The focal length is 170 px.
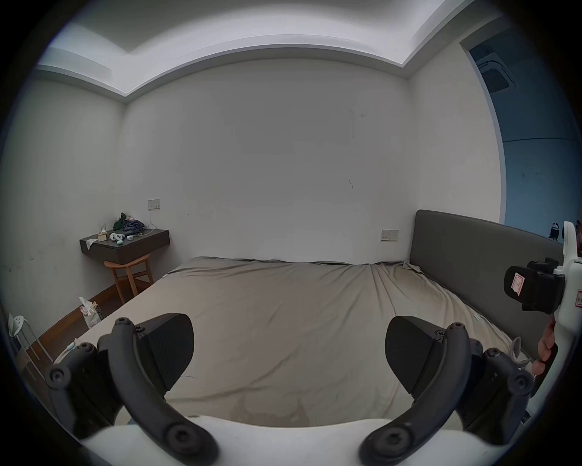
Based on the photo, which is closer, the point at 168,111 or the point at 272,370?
the point at 272,370

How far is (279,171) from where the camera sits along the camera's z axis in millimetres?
1252

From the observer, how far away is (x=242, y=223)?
1340 mm

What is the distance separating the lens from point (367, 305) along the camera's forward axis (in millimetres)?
794

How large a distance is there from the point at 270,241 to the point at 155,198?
3.976ft

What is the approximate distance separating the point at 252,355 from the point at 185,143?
5.332ft

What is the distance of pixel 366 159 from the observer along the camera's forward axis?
1209 millimetres

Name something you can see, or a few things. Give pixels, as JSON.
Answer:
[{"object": "grey padded headboard", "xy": [473, 252]}, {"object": "dark counter", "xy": [125, 248]}, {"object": "wooden chair", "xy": [128, 277]}]

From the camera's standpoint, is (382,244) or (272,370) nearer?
(272,370)

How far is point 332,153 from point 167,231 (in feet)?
5.245

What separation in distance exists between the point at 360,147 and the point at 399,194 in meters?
0.510

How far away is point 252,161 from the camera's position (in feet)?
4.061

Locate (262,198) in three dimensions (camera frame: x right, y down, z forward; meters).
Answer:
(-0.224, -0.272, 1.295)

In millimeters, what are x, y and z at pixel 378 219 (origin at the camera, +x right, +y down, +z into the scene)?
(721, -119, 1307)

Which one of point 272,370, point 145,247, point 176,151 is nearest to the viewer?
point 272,370

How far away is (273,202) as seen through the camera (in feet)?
4.266

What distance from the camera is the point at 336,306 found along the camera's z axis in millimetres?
798

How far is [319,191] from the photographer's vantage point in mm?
1276
